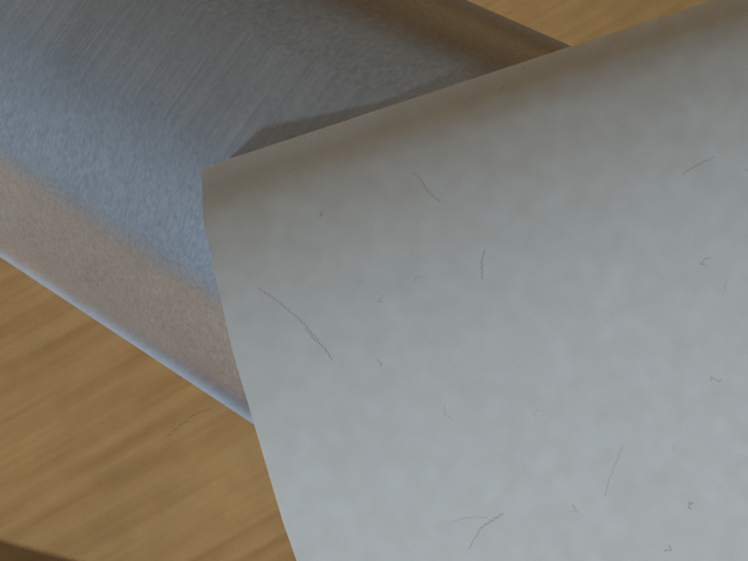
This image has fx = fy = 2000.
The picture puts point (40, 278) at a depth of 12.3 inches.
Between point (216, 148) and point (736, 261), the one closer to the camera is point (736, 261).
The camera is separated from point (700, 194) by 8.7 inches.
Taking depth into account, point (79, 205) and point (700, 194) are 3.9 inches apart.
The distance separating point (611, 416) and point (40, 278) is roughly 4.9 inches.
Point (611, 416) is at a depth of 8.5 inches.
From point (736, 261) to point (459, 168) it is 1.4 inches.
